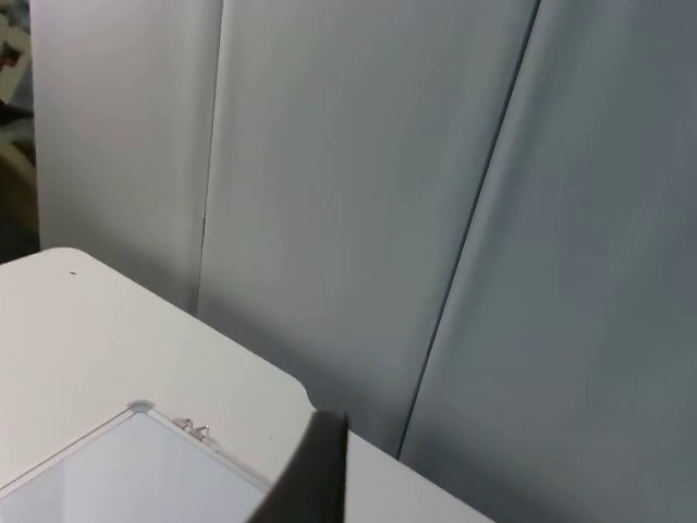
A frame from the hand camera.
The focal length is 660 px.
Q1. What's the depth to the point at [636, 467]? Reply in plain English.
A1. The point at [636, 467] appears at a camera distance of 70 cm.

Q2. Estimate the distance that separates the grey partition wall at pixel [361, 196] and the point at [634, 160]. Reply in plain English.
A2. The 3D distance between the grey partition wall at pixel [361, 196] and the point at [634, 160] comes to 30 cm.

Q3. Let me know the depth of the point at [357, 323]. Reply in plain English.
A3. The camera's distance to the point at [357, 323] comes out to 86 cm.

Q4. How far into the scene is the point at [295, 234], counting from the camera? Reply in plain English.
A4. From the viewpoint of this photo, the point at [295, 234] is 87 cm away.

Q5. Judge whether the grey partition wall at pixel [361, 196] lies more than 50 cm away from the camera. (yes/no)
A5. Yes

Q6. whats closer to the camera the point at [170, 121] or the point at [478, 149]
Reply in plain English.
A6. Comparing the point at [170, 121] with the point at [478, 149], the nearer to the camera is the point at [478, 149].

